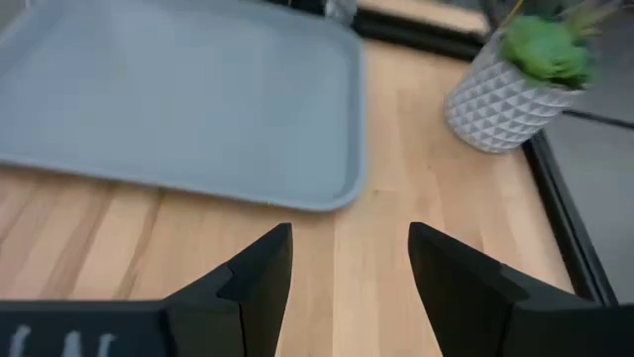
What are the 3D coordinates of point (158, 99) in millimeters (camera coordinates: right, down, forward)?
(-202, -104, 403)

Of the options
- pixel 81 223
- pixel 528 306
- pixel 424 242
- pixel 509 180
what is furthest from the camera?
pixel 509 180

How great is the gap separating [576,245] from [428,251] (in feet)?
1.402

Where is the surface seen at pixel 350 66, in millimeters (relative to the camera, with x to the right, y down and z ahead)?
(50, -181, 505)

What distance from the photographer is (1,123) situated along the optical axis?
34.2 cm

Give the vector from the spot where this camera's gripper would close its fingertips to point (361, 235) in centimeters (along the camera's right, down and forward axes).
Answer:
(3.7, 4.1, 25.1)

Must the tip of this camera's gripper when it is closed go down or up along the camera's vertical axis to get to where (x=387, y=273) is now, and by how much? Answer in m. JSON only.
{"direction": "down", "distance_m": 0.078}

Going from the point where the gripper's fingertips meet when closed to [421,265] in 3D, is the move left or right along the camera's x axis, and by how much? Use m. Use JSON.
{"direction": "right", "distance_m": 0.020}

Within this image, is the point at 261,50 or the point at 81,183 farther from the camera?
the point at 261,50

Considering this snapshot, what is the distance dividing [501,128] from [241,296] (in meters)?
0.452

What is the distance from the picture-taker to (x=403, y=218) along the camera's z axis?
38.3 cm

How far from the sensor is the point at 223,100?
1.392 ft

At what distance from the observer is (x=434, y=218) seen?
0.392 meters

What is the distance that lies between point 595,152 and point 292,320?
2.702m

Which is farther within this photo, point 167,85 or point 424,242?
point 167,85

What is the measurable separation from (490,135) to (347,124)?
7.69 inches

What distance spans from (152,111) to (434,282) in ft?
1.315

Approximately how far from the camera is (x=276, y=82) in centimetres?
46.2

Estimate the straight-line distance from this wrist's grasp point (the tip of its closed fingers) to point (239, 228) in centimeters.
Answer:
24.7

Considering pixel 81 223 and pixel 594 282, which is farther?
pixel 594 282

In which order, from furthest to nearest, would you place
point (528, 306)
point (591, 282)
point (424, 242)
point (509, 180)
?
point (509, 180) → point (591, 282) → point (424, 242) → point (528, 306)

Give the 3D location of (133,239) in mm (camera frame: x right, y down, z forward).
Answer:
(-179, 55, 309)

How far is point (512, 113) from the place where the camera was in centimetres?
39.9

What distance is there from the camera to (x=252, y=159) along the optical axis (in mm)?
385

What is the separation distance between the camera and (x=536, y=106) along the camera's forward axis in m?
0.382

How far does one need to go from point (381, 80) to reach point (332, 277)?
0.328 metres

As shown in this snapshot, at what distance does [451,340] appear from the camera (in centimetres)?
8.0
